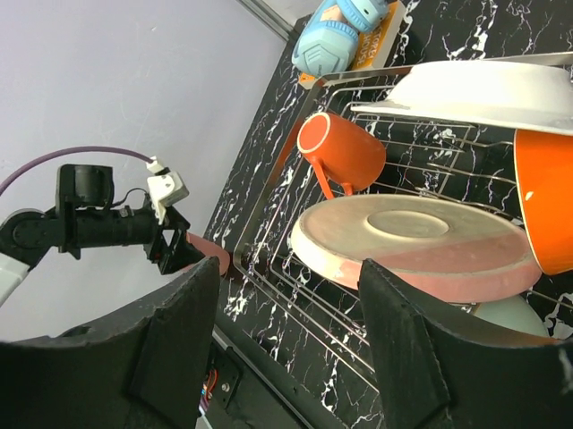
Suppose the picture is rotated 270 degrees clockwise. Is the white plate located at (457, 252) then in the top or bottom half?
Top

If a tag for the gripper must sit beside it facing away from the orange-red mug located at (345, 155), should it go on the gripper's left or right side?
Left

If the photo were rotated a quarter turn clockwise, would the white plate located at (457, 252) end up nearer the top or bottom?
Bottom

